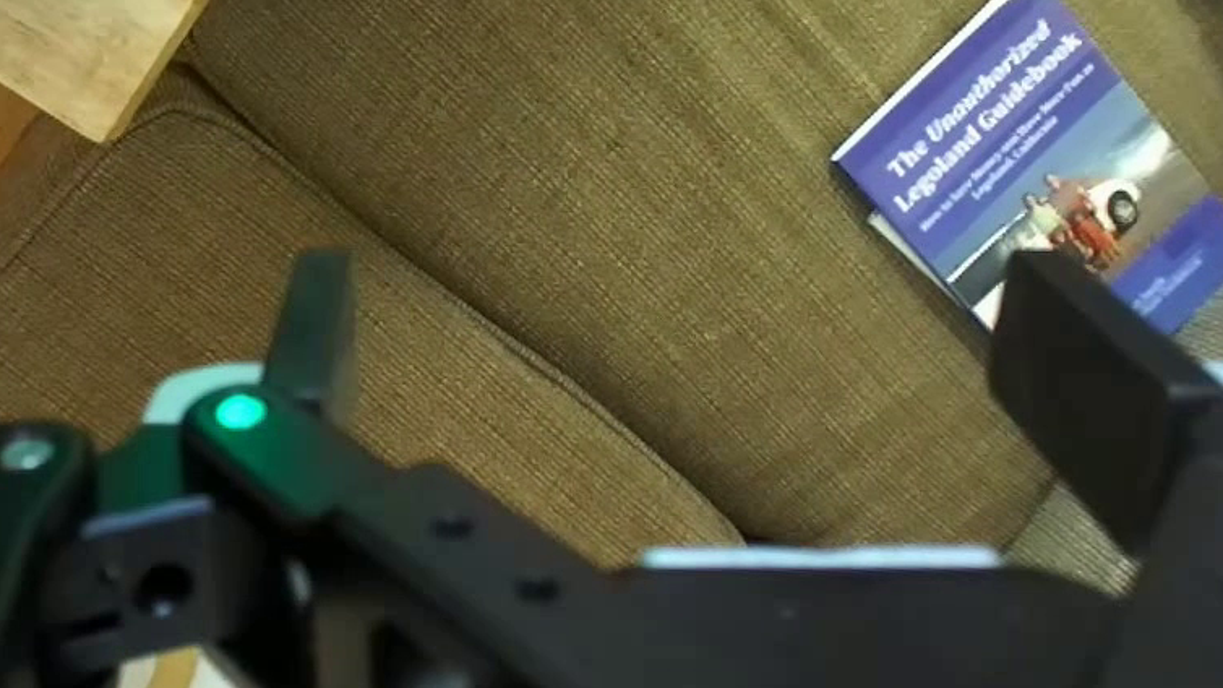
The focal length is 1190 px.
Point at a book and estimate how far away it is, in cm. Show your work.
Position in the image: (1016, 154)
Endpoints: (951, 294), (1144, 106)
Span in the image = √((1144 − 951)² + (294 − 106)²) = 269 px
Real span ≈ 15.5 cm
Depth = focal length × real span ÷ span in the image = 1190 × 15.5 ÷ 269 = 68.6 cm
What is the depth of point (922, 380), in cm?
70.9
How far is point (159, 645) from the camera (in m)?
0.115
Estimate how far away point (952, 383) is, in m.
0.711
